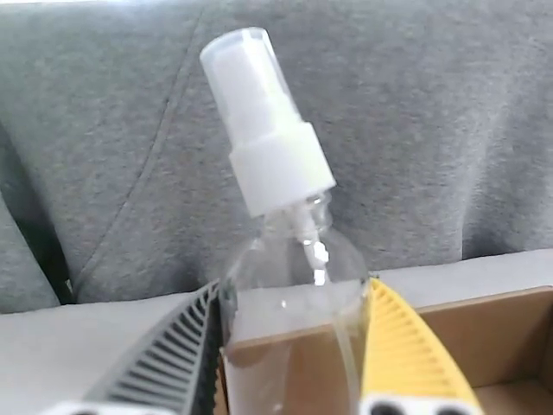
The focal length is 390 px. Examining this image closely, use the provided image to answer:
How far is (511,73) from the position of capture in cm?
24.8

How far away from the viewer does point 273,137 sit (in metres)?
0.097

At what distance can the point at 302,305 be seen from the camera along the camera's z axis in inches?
3.90

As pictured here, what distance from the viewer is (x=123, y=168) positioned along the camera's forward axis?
27.4 centimetres

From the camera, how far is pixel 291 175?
0.096 metres

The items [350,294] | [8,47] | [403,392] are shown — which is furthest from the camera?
[8,47]

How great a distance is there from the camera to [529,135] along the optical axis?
269mm

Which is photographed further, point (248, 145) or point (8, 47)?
point (8, 47)

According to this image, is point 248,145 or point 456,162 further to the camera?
point 456,162

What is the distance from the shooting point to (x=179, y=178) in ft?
0.909

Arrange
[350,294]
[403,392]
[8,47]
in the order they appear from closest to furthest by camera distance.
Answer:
[403,392] → [350,294] → [8,47]

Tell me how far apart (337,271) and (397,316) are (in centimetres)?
1.9

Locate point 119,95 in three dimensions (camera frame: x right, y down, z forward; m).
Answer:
(-0.101, -0.073, 0.250)

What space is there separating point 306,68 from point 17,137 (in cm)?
20.1

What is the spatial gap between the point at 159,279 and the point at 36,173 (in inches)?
4.55

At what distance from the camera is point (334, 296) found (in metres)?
0.101

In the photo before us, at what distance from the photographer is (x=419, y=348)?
90 millimetres

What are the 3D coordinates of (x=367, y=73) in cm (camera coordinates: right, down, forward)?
(5.7, -8.6, 24.8)

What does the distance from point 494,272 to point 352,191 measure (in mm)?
113

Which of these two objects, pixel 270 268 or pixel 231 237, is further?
pixel 231 237

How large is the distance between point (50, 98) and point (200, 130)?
3.80 inches

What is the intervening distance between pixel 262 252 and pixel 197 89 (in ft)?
0.568

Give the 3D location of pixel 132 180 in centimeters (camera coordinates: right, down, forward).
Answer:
(-10.3, -2.1, 27.8)
